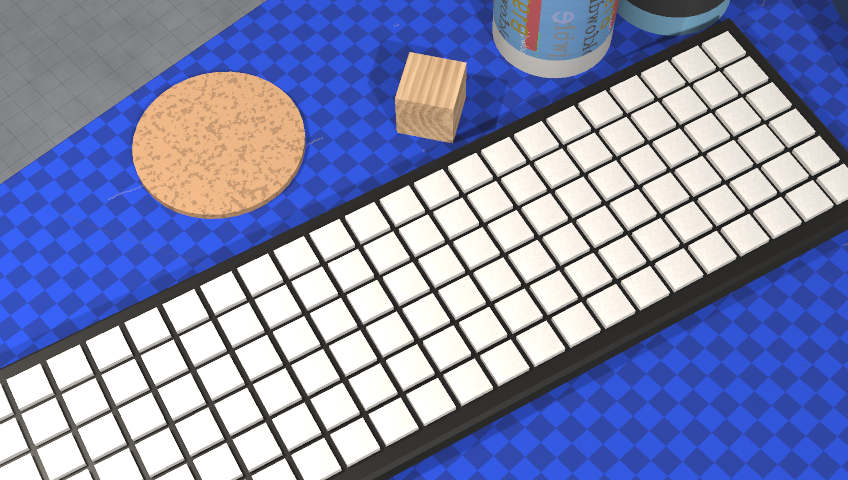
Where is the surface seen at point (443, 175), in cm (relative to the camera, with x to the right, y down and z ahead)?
(0.9, -3.1, 62.0)

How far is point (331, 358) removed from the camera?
575 millimetres

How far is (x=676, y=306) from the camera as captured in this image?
0.586 metres

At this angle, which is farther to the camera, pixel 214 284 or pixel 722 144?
pixel 722 144

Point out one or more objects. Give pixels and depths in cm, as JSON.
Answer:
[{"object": "keyboard", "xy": [446, 287], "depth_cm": 58.9}]

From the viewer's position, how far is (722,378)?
58.3cm

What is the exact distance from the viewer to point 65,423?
558 millimetres

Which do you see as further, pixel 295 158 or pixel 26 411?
pixel 295 158

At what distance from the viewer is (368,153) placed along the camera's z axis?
0.647m

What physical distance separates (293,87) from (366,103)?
1.58 inches

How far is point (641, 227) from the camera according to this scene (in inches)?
23.91

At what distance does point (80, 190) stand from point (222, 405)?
0.150 meters

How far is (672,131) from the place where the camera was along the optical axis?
63.4cm

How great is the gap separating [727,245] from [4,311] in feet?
1.128

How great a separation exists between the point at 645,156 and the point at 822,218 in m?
0.089

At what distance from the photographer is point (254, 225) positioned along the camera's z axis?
627 mm

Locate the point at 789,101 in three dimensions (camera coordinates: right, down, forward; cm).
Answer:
(18.5, -7.0, 64.3)

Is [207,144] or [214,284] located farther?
[207,144]
